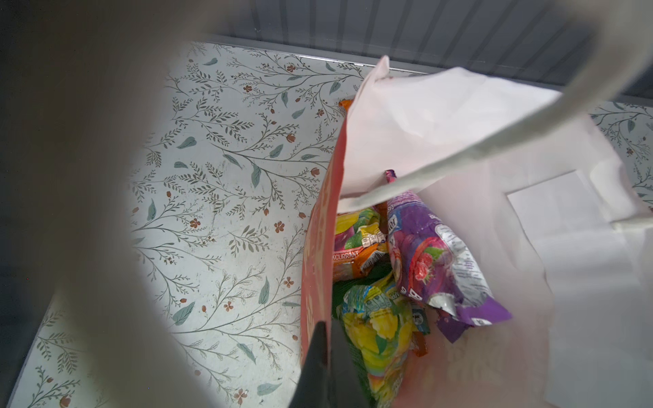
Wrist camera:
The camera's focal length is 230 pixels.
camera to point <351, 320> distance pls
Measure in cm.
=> 19.7 cm.
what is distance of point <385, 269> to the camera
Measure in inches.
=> 9.5 in.
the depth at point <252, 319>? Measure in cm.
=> It's roughly 31.7 cm from the lens.
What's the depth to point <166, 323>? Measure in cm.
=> 30.9 cm, roughly.
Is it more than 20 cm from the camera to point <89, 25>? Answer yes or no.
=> Yes
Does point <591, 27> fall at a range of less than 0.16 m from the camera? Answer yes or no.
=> No
